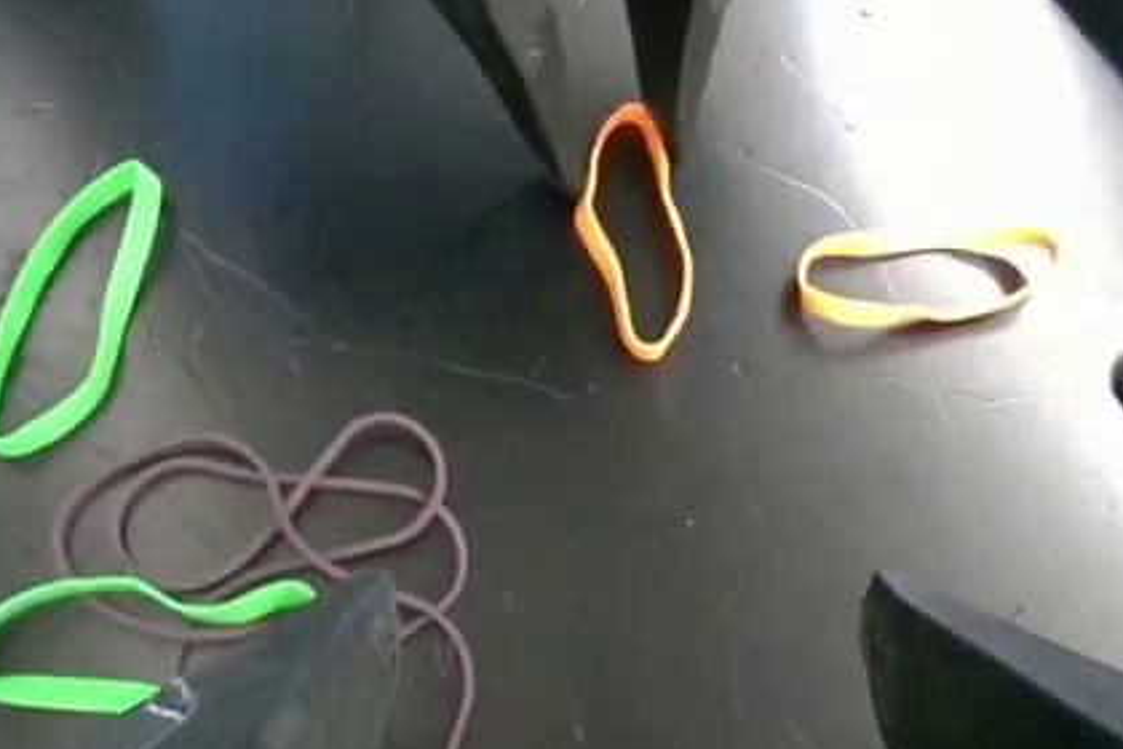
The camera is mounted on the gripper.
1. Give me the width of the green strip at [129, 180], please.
Roughly 29 mm.
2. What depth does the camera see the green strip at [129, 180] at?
Roughly 221 mm.
